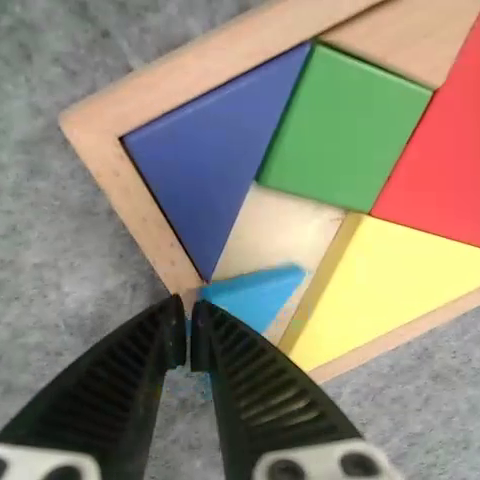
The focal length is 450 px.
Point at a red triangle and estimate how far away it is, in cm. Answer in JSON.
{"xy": [472, 150], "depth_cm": 13.6}
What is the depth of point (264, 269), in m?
0.145
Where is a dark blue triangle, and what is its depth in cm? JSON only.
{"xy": [203, 170], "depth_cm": 11.8}
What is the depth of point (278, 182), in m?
0.124
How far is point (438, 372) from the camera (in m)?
0.196
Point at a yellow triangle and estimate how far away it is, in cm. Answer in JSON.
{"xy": [392, 290], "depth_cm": 15.4}
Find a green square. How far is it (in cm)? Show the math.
Location: (342, 131)
Edges: (316, 198), (373, 67)
Size in pixels = sqrt((373 - 316)**2 + (198 - 67)**2) = 143 px
Actual size ~ 3.7 cm
Distance from the camera = focal length * actual size / size in pixels = 450 * 3.7 / 143 = 11.6 cm
